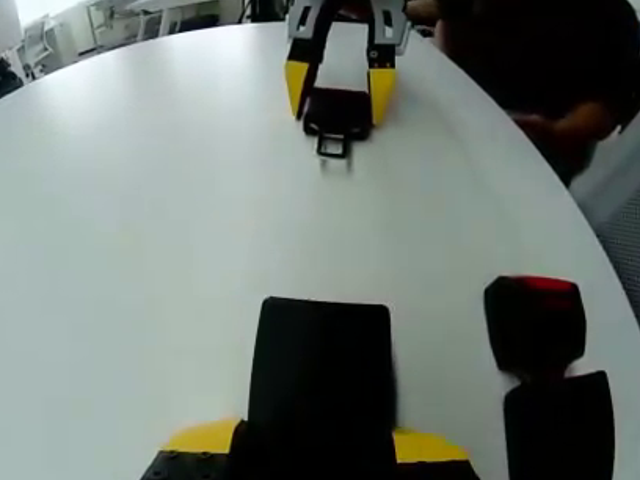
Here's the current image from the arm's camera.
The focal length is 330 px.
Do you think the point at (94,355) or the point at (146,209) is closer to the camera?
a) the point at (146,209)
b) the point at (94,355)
b
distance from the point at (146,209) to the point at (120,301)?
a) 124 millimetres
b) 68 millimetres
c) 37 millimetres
b
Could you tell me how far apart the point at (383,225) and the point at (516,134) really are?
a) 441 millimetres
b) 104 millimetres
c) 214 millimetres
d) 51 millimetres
c
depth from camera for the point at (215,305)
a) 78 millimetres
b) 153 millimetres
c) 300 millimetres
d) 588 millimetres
b
